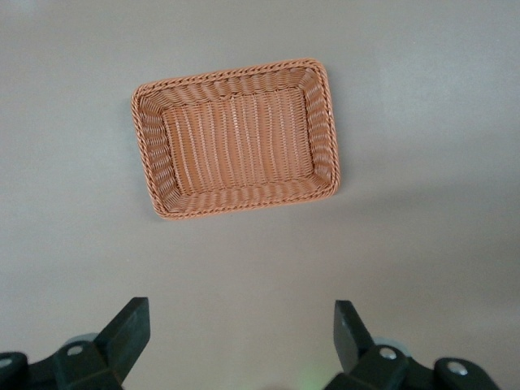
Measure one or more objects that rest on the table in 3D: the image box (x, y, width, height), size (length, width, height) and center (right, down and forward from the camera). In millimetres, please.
brown wicker basket: [132, 58, 208, 161], [341, 243, 61], [-40, -98, 586] mm

